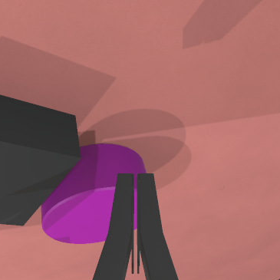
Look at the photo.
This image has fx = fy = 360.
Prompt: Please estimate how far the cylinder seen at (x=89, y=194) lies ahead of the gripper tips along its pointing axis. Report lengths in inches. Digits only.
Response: 0.4

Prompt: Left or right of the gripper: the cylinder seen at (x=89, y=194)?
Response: left

